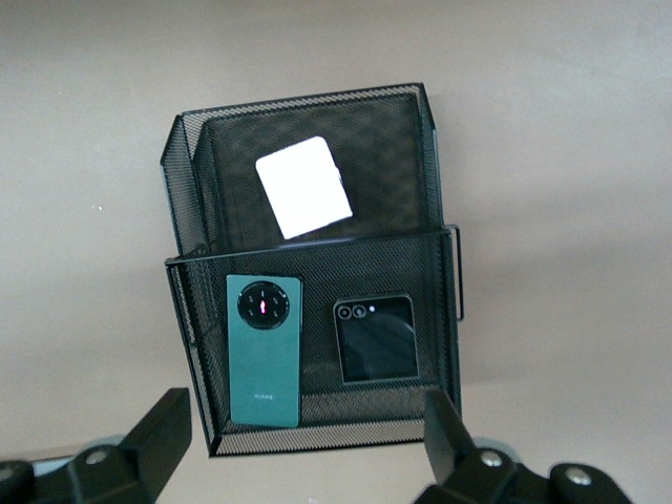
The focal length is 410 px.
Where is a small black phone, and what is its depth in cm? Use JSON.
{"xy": [375, 338], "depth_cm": 37.5}
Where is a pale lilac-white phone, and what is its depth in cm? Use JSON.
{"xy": [305, 187], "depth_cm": 39.9}
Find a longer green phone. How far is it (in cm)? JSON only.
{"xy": [264, 351], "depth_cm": 38.4}
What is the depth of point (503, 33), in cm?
43.7
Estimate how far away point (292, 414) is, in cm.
39.6
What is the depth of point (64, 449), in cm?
57.7
